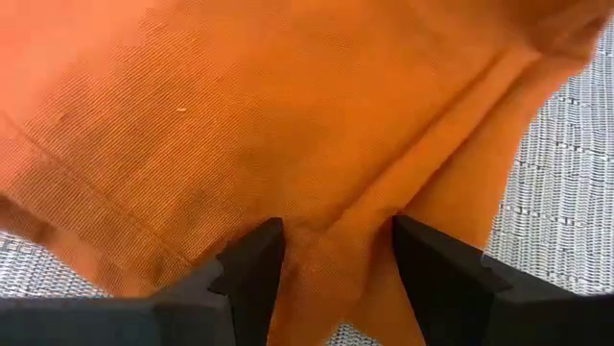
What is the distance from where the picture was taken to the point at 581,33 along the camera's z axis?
5.26 inches

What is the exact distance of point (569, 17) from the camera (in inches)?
5.23

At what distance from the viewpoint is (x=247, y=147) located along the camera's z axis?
0.337 ft

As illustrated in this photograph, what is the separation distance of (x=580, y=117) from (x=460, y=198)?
76 millimetres

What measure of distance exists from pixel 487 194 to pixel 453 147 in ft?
0.072

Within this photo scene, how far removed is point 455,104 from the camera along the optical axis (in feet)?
0.386

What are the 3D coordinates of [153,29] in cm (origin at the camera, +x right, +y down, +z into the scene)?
(-5.1, -4.8, 10.0)

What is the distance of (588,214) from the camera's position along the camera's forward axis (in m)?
0.125

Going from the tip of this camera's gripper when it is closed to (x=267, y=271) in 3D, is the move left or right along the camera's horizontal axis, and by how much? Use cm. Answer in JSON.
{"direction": "left", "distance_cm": 2.1}

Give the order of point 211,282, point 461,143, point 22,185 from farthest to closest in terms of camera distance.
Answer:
point 461,143
point 22,185
point 211,282

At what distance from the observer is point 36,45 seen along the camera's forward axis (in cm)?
9.7

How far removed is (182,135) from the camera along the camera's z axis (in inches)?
3.90

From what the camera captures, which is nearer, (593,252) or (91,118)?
(91,118)

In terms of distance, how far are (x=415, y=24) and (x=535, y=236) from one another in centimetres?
9.6

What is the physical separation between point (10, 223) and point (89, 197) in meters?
0.026

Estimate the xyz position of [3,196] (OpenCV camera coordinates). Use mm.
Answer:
(-90, 6, 90)

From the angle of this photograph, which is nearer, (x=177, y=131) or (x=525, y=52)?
(x=177, y=131)

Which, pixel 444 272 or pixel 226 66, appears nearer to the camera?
pixel 444 272

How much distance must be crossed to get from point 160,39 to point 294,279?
0.291 feet

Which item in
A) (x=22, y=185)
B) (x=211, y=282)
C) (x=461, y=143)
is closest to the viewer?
(x=211, y=282)

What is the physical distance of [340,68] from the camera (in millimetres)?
114

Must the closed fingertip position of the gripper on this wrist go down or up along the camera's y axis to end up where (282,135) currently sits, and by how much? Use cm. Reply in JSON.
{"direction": "up", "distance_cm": 3.3}

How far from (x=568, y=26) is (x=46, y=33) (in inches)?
7.88

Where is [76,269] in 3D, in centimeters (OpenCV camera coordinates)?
(-7.1, 2.9, 9.4)

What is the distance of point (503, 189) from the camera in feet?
0.384

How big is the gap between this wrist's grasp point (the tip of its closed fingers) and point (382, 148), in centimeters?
3.3

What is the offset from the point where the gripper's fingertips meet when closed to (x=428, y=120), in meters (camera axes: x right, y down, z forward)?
(0.034, -0.039, 0.005)
